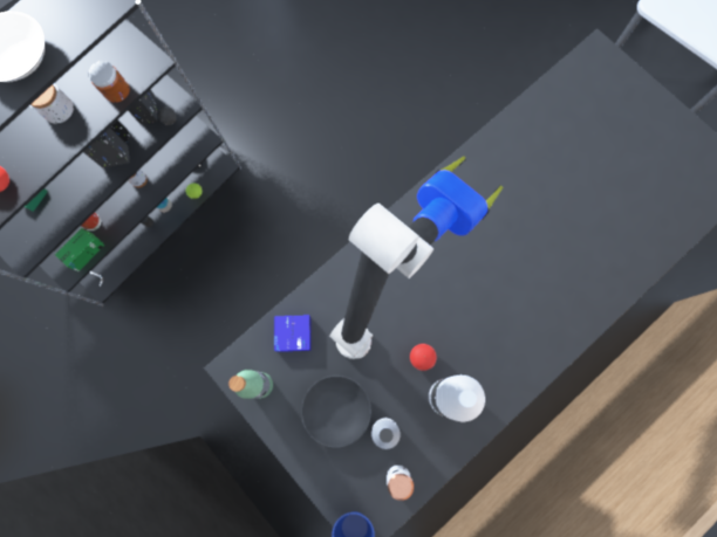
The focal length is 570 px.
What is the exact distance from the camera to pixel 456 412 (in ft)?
3.502

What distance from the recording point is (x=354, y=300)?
94.0 cm

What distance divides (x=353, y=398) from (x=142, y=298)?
4.231ft

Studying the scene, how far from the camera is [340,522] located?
123.9 cm

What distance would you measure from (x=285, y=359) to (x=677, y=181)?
107.0 centimetres

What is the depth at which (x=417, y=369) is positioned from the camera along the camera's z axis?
131.7 centimetres

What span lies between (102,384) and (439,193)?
1.767 meters

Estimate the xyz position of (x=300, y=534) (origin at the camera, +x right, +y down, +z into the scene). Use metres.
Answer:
(-0.211, 0.968, 2.064)

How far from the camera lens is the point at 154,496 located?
4.842ft

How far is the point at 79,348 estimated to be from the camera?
88.27 inches

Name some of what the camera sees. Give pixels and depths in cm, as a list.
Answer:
- bottle (386, 433): 119.0 cm
- can (400, 482): 116.2 cm
- box (293, 334): 134.0 cm
- cup (353, 532): 126.5 cm

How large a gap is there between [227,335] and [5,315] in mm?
908

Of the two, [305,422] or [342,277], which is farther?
[342,277]

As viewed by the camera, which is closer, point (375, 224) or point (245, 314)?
point (375, 224)

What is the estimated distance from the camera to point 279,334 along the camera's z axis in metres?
1.342

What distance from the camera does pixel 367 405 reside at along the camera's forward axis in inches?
51.13

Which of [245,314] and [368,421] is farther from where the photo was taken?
[245,314]

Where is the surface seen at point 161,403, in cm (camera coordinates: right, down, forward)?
(-75.9, 51.8, 218.4)
